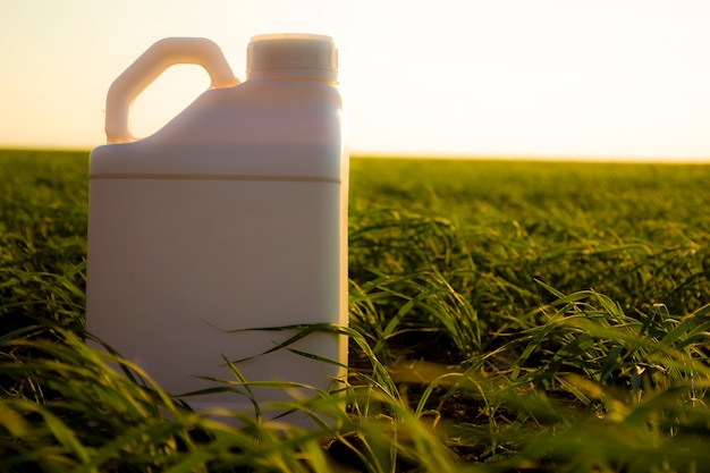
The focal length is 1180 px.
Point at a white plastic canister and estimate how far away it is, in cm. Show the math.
Pixel: (226, 221)
Edges: (195, 405), (253, 37)
Size in the image = √((253 - 195)² + (405 - 37)²) = 373 px
Physical size ≈ 27.6 cm
Distance from the camera = focal length × physical size / size in the image = 1180 × 27.6 / 373 = 87.3 cm
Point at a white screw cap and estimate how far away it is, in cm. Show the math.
Pixel: (293, 57)
Edges: (246, 56), (337, 59)
Size in the image = √((337 - 246)² + (59 - 56)²) = 91 px
Physical size ≈ 7.0 cm
Distance from the camera = focal length × physical size / size in the image = 1180 × 7.0 / 91 = 90.8 cm
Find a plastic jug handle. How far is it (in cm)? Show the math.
Pixel: (155, 69)
Edges: (106, 110), (216, 44)
Size in the image = √((216 - 106)² + (110 - 44)²) = 128 px
Physical size ≈ 10.0 cm
Distance from the camera = focal length × physical size / size in the image = 1180 × 10.0 / 128 = 92.2 cm
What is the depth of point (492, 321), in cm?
112.6
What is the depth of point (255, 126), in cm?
86.6
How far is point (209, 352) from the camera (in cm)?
88.0
